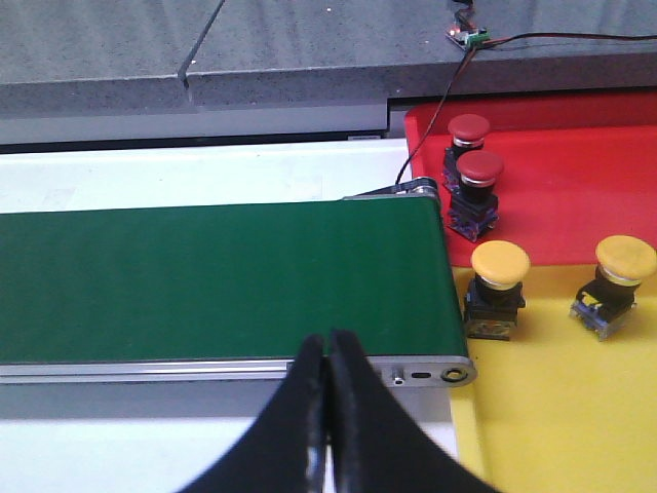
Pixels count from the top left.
Question: What distance is point (53,395) from the camera at?
Answer: approx. 384 millimetres

Question: What distance is point (436,411) from the camera at?
Answer: approx. 350 millimetres

Question: What distance is point (248,403) from the camera at?
Answer: approx. 367 millimetres

Question: What distance is point (627,129) from the camera at?
Answer: approx. 560 millimetres

Question: What distance is point (241,418) from the camera at?
Answer: approx. 359 millimetres

Question: What distance is point (385,445) from the camera at?
Answer: approx. 70 millimetres

Question: what depth is point (177,349) at
Answer: approx. 321 millimetres

